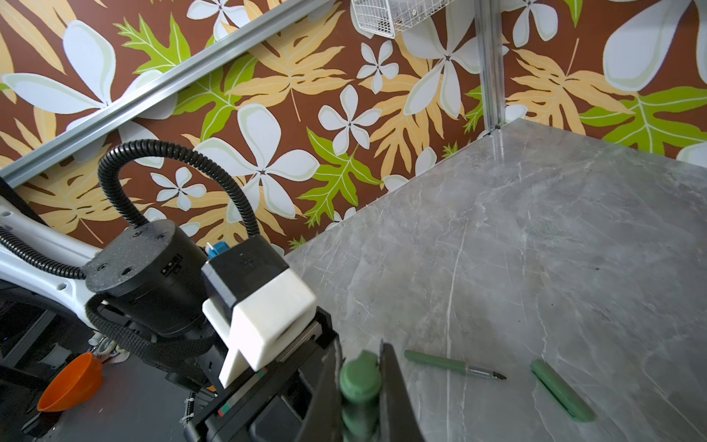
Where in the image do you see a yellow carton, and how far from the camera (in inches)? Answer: Not in frame.
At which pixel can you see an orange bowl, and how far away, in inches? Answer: column 73, row 382, 22.4 in
